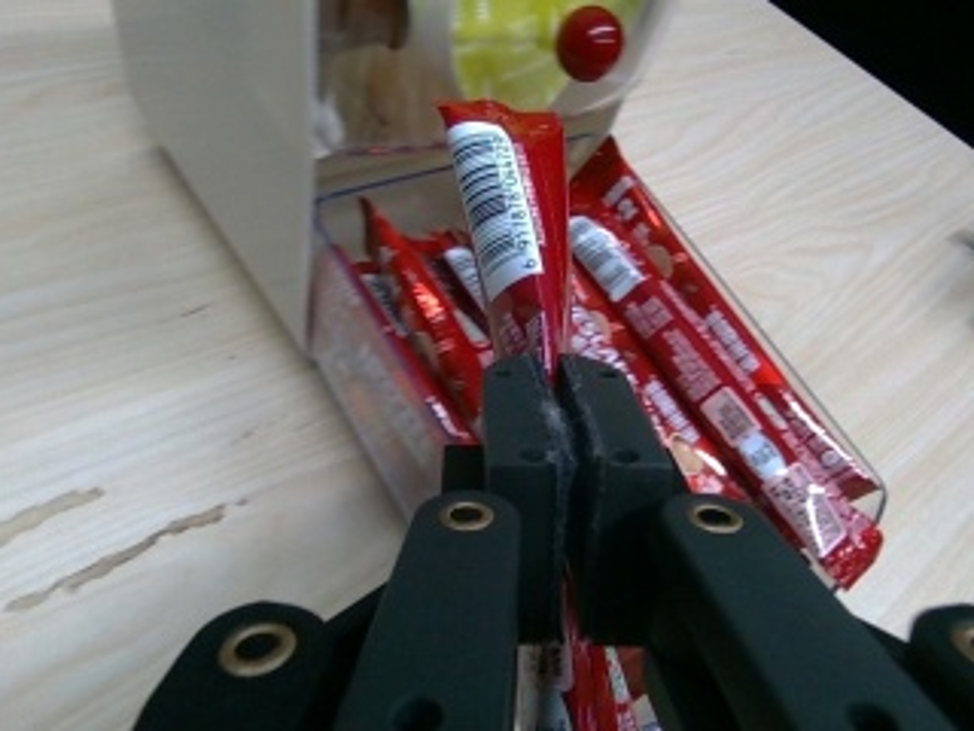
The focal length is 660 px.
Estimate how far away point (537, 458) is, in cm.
8.0
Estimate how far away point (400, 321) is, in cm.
19.1
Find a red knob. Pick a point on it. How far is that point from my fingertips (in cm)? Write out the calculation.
Where the fingertips would meet: pixel (546, 409), depth ~ 11.4 cm
Red knob: pixel (592, 35), depth ~ 16.0 cm
Forward = object depth - fingertip depth = 16.0 - 11.4 = 4.6 cm
Right of the fingertips ~ 1.5 cm
Down from the fingertips ~ -8.8 cm
Distance = sqrt(forward**2 + right**2 + down**2) = sqrt(4.6**2 + 1.5**2 + (-8.8)**2) = 10.0 cm
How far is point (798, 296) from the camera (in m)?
0.354
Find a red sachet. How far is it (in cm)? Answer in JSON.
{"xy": [506, 144], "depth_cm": 12.3}
